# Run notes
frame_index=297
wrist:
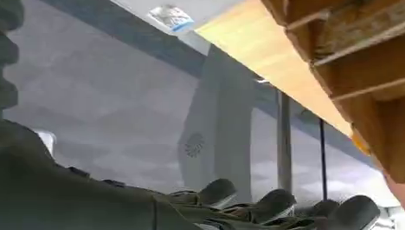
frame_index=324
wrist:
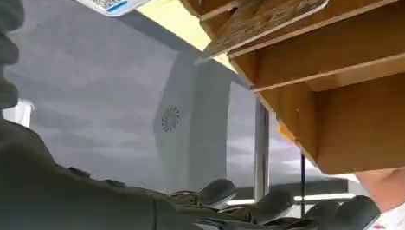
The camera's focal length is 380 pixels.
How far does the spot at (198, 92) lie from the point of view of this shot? 136.9 centimetres.
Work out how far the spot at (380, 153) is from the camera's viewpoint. 20.7 centimetres.
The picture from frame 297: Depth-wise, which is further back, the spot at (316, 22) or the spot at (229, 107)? The spot at (229, 107).
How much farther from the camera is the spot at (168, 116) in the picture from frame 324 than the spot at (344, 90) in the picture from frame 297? 119.5 centimetres.
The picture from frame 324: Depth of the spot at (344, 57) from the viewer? 16.8 centimetres.
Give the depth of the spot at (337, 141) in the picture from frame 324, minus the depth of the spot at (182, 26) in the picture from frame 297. -3.5 centimetres.
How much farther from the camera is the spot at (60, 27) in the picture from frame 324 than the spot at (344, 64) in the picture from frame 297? 166.8 centimetres.
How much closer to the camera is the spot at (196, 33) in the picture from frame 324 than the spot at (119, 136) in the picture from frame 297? 253.0 centimetres.
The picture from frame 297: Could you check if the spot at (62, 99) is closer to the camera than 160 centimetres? No.
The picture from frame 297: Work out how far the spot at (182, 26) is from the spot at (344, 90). 12.5 centimetres.
